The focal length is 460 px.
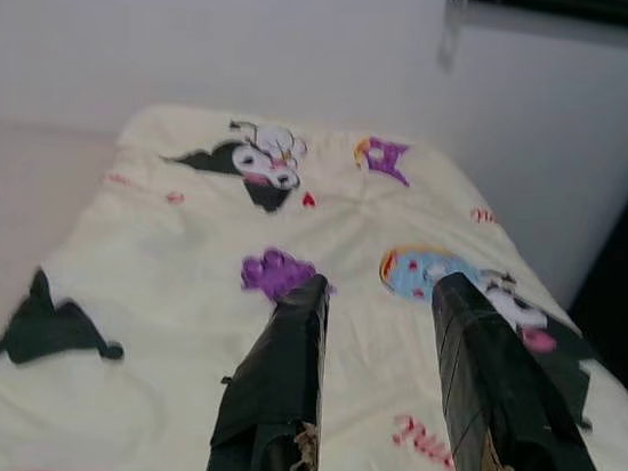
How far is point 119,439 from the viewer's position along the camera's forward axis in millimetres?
334

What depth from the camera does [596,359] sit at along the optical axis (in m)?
0.483

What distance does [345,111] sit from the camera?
0.873 metres

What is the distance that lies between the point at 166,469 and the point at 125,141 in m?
0.587

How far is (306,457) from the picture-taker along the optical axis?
0.064m

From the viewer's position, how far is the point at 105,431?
337 mm

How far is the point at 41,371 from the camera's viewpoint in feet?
1.226

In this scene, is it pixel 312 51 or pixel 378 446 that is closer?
pixel 378 446

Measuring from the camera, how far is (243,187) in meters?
0.677

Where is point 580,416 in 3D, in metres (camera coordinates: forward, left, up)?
(0.409, -0.242, -0.165)

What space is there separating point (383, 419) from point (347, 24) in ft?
2.203

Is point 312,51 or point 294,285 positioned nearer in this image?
point 294,285

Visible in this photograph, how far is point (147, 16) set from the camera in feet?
2.624

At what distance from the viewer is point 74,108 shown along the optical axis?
0.859 metres

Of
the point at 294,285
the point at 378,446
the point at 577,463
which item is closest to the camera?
the point at 577,463

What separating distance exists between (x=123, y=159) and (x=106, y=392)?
0.451m

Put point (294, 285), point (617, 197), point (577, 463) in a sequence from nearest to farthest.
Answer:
point (577, 463), point (294, 285), point (617, 197)

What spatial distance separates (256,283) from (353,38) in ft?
1.715

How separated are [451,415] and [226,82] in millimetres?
836

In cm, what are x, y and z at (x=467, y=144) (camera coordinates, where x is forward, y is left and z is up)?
(91.4, -30.7, 18.2)

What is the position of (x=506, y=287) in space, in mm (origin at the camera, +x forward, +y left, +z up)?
(583, -246, -67)

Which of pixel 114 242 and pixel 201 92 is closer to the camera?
pixel 114 242

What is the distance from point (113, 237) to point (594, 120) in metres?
0.894
